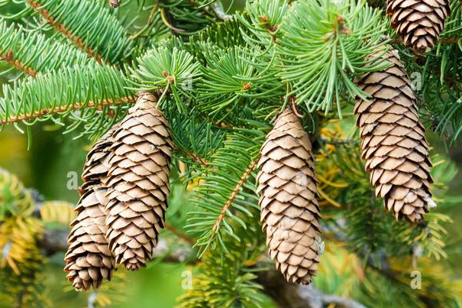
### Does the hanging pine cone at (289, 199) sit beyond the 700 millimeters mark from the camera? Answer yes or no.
no

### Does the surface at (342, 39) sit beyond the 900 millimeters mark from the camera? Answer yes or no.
no

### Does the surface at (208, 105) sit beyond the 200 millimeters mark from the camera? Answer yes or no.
yes

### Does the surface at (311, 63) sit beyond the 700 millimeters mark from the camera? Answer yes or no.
no

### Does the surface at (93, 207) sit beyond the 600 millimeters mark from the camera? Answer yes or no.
no

